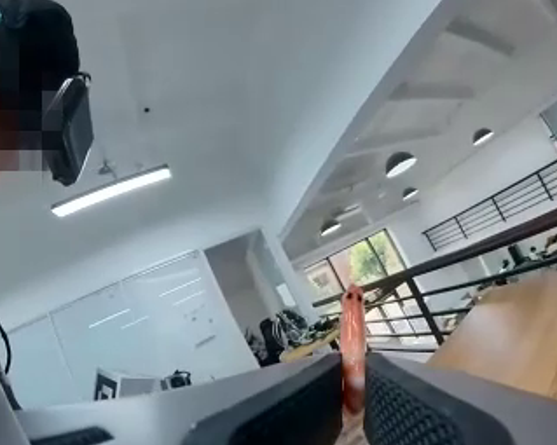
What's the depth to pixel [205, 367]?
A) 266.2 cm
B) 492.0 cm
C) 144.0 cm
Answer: A
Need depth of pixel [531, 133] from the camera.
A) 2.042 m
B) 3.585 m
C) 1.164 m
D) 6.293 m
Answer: B
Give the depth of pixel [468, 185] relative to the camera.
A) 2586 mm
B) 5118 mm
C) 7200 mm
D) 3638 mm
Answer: B
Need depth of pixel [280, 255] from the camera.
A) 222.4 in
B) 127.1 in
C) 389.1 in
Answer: B
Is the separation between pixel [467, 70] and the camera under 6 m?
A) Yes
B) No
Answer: A
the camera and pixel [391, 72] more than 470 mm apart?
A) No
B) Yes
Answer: B
